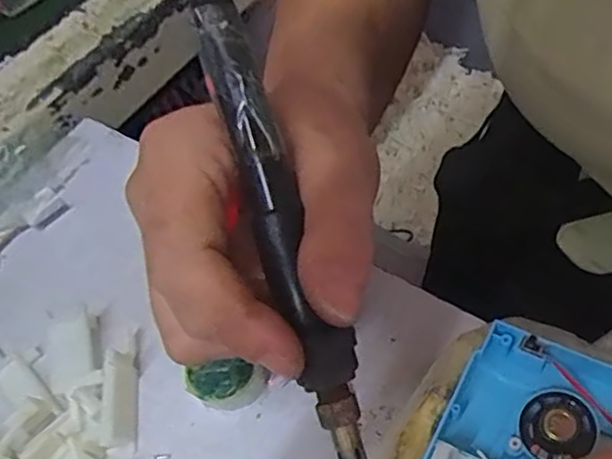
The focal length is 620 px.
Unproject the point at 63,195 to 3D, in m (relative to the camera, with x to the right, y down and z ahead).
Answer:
(-0.127, -0.014, 0.377)

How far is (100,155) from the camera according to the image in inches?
15.50

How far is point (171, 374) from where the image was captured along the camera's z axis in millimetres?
303

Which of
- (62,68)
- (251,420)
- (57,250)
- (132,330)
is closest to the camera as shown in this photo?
(251,420)

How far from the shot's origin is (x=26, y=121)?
0.40 meters

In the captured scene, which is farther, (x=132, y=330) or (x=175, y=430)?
(x=132, y=330)

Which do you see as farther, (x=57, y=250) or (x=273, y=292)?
(x=57, y=250)

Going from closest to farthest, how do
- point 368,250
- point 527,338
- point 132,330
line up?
point 368,250, point 527,338, point 132,330

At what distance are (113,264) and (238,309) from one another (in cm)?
19.9

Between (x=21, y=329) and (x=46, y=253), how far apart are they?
0.148 feet

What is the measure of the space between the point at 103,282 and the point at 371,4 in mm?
193

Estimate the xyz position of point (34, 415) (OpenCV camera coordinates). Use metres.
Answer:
(-0.116, 0.084, 0.288)

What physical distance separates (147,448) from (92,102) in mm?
233

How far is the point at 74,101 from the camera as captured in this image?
0.42 meters

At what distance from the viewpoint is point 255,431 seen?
0.28 meters

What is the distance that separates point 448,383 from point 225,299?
0.10 meters

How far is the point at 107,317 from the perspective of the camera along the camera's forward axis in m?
0.33

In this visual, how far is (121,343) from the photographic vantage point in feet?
1.03

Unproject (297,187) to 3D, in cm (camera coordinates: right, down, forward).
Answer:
(-0.1, -1.1, 19.5)

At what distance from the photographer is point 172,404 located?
11.50 inches

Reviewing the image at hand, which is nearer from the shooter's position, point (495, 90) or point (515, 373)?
point (515, 373)

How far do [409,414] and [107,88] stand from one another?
0.30m

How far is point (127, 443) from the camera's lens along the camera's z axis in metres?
0.28
